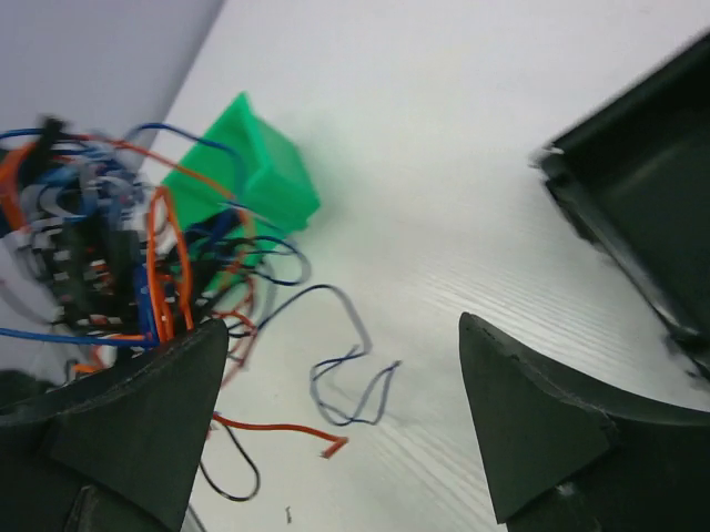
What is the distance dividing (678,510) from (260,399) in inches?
14.43

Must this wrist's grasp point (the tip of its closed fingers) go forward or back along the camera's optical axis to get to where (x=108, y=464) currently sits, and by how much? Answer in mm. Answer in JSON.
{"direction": "back", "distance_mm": 71}

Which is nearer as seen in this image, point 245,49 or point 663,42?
point 663,42

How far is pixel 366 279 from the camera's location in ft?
1.168

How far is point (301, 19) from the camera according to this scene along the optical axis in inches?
21.85

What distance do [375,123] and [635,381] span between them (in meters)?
0.296

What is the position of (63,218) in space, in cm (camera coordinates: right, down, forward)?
(-10.2, -1.8, 15.1)

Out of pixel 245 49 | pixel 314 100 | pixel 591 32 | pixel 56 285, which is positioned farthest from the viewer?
pixel 245 49

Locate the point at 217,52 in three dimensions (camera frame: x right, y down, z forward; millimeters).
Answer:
(-218, -339, 680)

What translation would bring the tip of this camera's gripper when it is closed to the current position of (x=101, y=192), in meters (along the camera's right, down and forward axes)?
(-0.085, -0.046, 0.005)

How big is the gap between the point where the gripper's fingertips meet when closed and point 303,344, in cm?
23.4

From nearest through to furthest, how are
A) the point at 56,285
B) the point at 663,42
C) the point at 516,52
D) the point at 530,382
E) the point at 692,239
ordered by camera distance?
the point at 530,382 < the point at 56,285 < the point at 692,239 < the point at 663,42 < the point at 516,52

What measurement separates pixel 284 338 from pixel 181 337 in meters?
0.276

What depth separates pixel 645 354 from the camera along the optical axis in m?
0.227

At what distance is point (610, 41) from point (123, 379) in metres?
0.346

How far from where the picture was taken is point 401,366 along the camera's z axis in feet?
1.026

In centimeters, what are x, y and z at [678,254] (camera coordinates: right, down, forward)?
(17.0, -0.8, 23.0)

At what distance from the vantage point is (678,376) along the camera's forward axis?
216mm

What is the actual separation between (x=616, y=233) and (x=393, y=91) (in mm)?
281

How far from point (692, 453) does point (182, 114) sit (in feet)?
2.492

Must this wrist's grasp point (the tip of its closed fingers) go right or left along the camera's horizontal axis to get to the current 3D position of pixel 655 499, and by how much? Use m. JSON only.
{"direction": "right", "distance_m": 0.043}

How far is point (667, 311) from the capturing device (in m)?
0.162

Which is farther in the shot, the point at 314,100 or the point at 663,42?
the point at 314,100

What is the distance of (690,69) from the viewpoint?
0.216 metres

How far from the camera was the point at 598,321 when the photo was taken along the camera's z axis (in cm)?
24.5

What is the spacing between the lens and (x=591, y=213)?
0.620 feet
